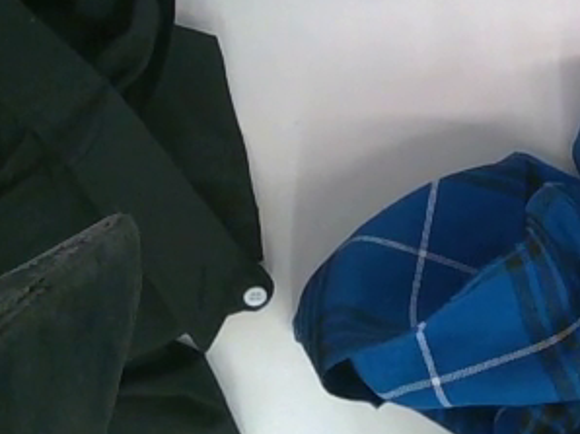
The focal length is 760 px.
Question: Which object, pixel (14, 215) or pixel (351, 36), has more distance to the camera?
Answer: pixel (351, 36)

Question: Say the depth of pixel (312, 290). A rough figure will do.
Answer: 0.35 metres

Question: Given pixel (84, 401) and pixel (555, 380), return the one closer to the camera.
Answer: pixel (84, 401)

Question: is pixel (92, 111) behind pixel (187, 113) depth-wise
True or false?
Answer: false

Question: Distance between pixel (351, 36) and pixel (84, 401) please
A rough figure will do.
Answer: 0.33 metres

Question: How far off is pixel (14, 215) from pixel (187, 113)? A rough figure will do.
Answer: 0.10 metres

